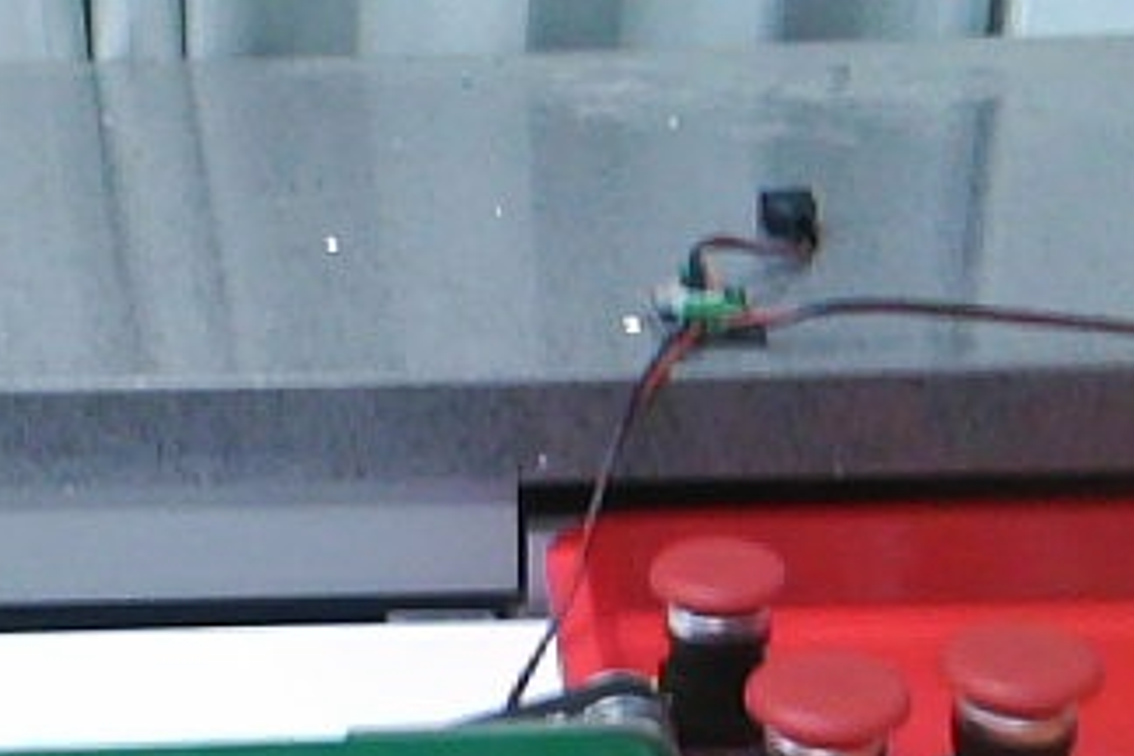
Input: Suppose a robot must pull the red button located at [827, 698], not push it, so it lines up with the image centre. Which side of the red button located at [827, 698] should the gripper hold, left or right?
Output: left
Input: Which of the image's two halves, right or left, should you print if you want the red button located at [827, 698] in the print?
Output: right
